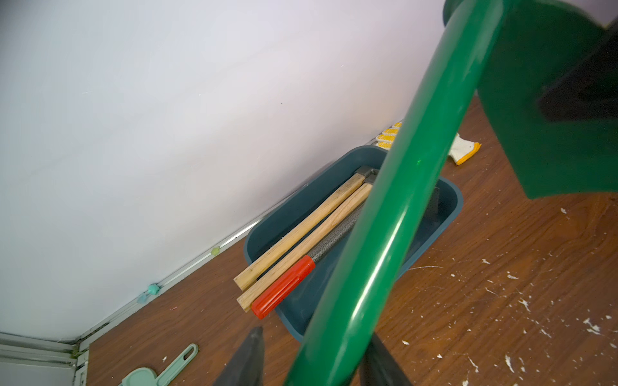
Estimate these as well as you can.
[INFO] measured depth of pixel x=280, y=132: 44 centimetres
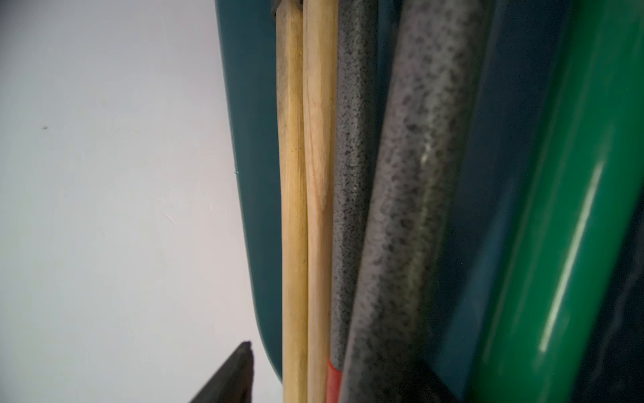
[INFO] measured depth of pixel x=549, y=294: 7 centimetres
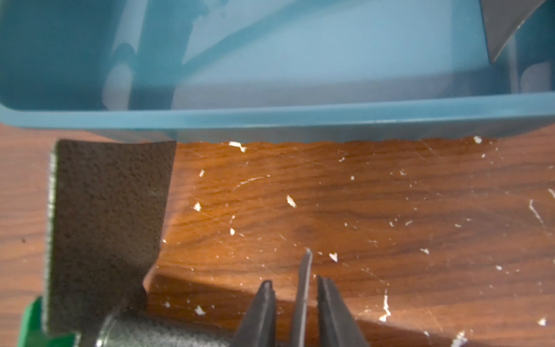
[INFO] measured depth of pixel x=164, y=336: 13 centimetres
